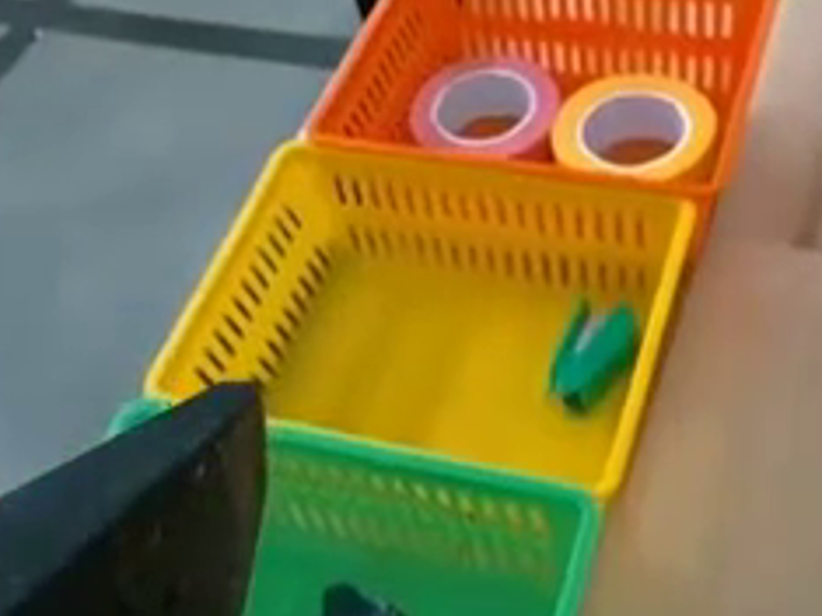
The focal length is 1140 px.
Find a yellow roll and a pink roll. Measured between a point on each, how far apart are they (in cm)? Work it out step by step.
Yellow roll: at (634, 127), depth: about 44.4 cm
Pink roll: at (487, 106), depth: about 46.2 cm
Offset across the image: about 5.9 cm
Depth offset = 46.2 - 44.4 = 1.8 cm
Straight-line distance = sqrt(offset across the image^2 + depth offset^2) = sqrt(5.9^2 + 1.8^2) = 6.2 cm
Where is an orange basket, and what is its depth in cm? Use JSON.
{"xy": [589, 19], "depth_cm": 46.1}
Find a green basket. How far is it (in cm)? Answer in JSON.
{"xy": [456, 537], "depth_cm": 34.0}
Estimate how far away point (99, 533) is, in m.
0.074
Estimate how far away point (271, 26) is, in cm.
190.9
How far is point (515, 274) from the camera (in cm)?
42.1
